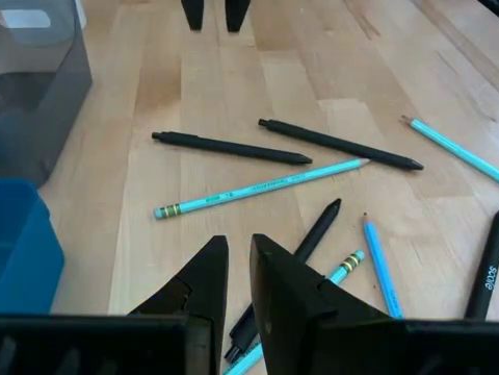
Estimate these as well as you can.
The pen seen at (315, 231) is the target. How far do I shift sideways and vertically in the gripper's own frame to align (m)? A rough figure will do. right: 0.07 m, down: 0.06 m
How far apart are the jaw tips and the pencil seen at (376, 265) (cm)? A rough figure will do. about 16 cm
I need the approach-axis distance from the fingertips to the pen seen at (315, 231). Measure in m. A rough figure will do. about 0.12 m
